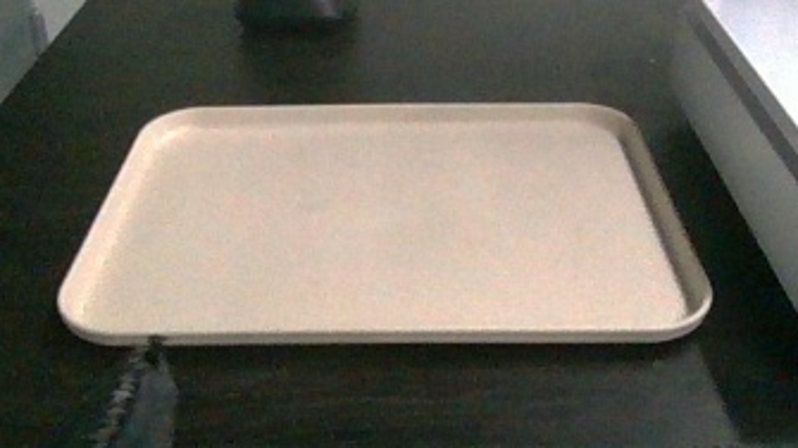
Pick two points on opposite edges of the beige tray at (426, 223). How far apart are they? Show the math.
True size ≈ 30.2 cm
Opposite edges: (93, 225), (677, 223)
Size in the image = √((677 - 93)² + (225 - 223)²) = 584 px
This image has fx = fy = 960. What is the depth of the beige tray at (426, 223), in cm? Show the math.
Depth = focal length × true size / size in the image = 960 × 30.2 / 584 = 49.6 cm
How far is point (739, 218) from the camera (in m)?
0.504
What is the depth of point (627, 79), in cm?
65.7
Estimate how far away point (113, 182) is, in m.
0.553
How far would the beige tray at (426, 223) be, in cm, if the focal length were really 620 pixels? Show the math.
Depth = focal length × true size / size in the image = 620 × 30.2 / 584 = 32.1 cm
